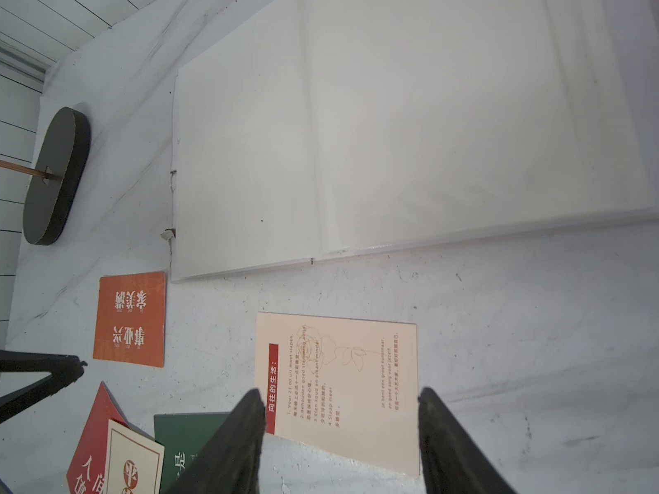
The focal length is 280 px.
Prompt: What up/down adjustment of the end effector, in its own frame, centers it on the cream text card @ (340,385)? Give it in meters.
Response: It's 0.096 meters down.

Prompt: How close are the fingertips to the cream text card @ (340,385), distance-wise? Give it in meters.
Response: It's 0.127 meters.

